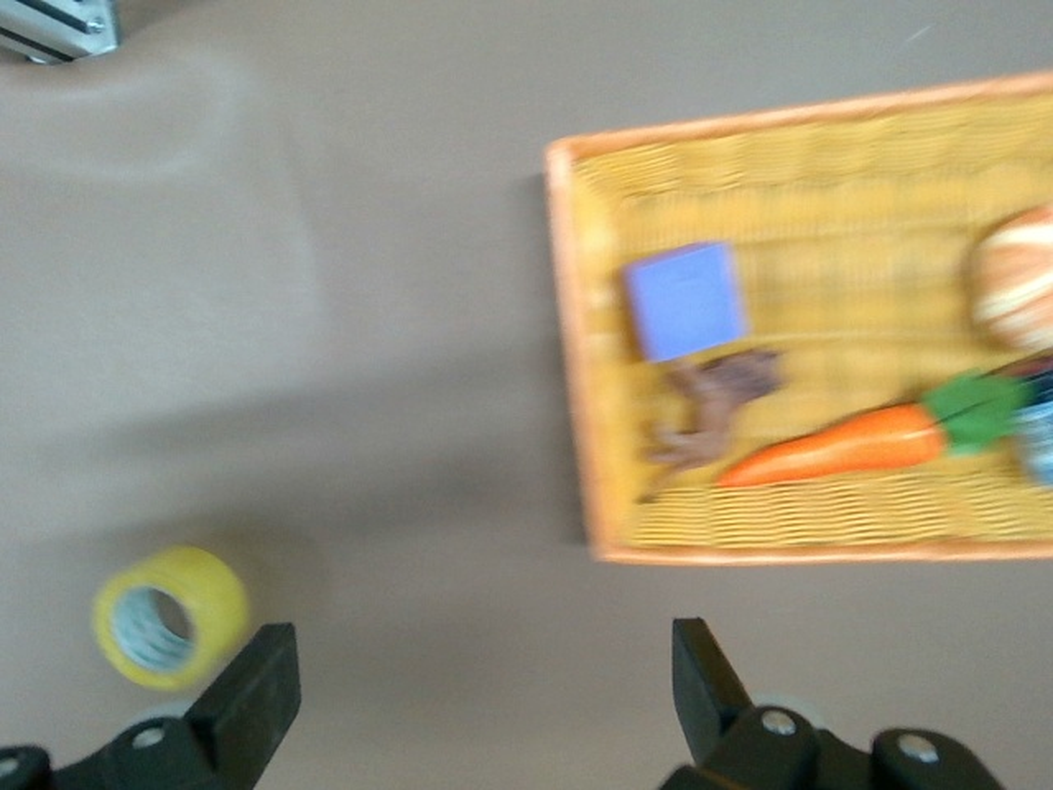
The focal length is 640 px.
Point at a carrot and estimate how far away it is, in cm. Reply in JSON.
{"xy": [894, 436], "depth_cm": 42.5}
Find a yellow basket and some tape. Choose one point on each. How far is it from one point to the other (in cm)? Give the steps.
Yellow basket: pixel (849, 206), depth: about 43.4 cm
Tape: pixel (170, 618), depth: about 57.0 cm
Difference in the image plane: about 63.7 cm
Depth difference = 57.0 - 43.4 = 13.6 cm
Straight-line distance = sqrt(difference in the image plane^2 + depth difference^2) = sqrt(63.7^2 + 13.6^2) = 65.1 cm
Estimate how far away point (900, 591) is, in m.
0.47
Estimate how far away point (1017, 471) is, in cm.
44.4
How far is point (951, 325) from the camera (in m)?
0.43
